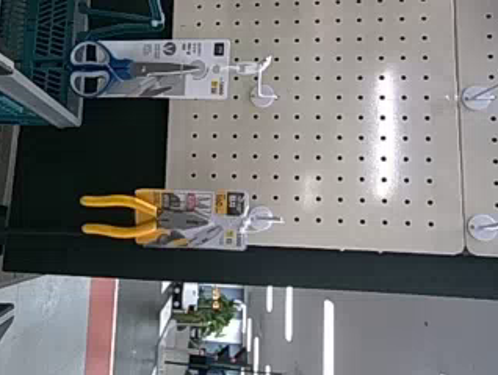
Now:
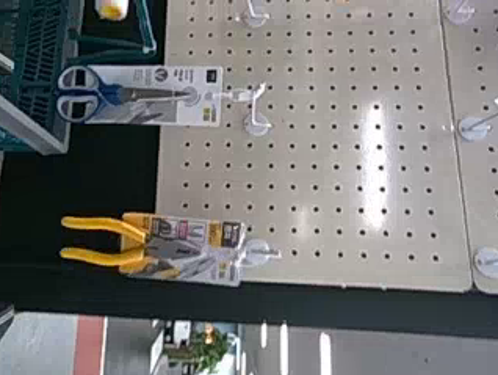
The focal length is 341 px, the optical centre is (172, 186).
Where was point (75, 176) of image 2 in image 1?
[88, 148]
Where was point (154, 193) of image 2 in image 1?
[164, 164]
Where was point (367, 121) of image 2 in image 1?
[372, 92]
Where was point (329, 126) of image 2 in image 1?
[334, 97]
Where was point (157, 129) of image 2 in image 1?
[166, 102]
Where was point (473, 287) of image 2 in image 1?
[465, 251]
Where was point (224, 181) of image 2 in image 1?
[231, 151]
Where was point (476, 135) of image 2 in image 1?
[480, 105]
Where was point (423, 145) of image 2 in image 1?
[426, 115]
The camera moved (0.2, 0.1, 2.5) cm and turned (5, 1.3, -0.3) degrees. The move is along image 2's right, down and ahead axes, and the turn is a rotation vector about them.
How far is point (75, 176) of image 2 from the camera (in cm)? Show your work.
Same point in image 1: (88, 148)
Lens distortion: small
Without the rotation = (88, 148) rotated by (-5, -1.3, 0.3) degrees = (80, 177)
Parallax in x = 80 − 75 = 5 px, too small to triangulate
Depth ≈ 51.9 cm
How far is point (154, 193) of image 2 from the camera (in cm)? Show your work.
Same point in image 1: (164, 164)
Lens distortion: small
Without the rotation = (164, 164) rotated by (-5, -1.3, 0.3) degrees = (156, 194)
Parallax in x = 156 − 154 = 2 px, too small to triangulate
Depth ≈ 49.6 cm
